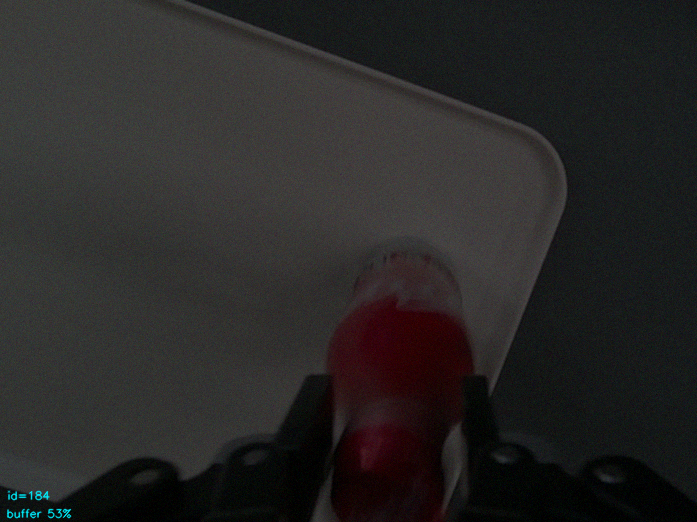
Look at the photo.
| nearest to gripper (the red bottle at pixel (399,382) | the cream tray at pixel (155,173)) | red bottle |
